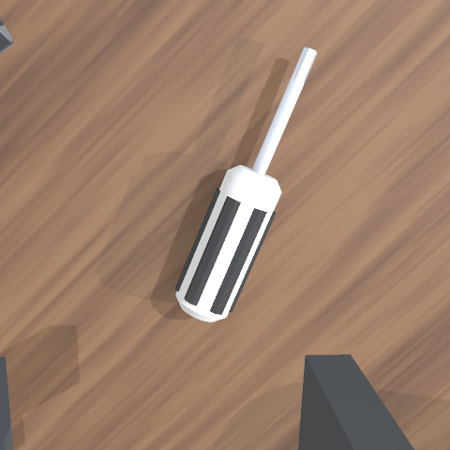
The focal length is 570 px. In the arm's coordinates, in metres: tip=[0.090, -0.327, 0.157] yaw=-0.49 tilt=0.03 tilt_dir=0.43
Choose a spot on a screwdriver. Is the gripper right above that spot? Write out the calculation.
Screwdriver: at (237, 221)
Going straight down, the gripper lands at: (150, 259)
Error right in the picture ≈ 0.026 m
Error up in the picture ≈ 0.019 m
Picture right, in the arm's axes = (cos(yaw), sin(yaw)) = (cos(-0.49), sin(-0.49)) = (0.882, -0.471)
Picture up, in the arm's axes = (-sin(yaw), cos(yaw)) = (0.471, 0.882)
Move = error right × picture right + error up × picture up = 0.026 × (0.882, -0.471) + 0.019 × (0.471, 0.882) = (0.032, 0.005) m
Target = tip + move = (0.090, -0.327) + (0.032, 0.005) = (0.122, -0.322) m
Distance to move = √(0.032² + 0.005²) = 0.032 m
Lined up (within 0.02 m)? 0.032 ≥ 0.02, so no
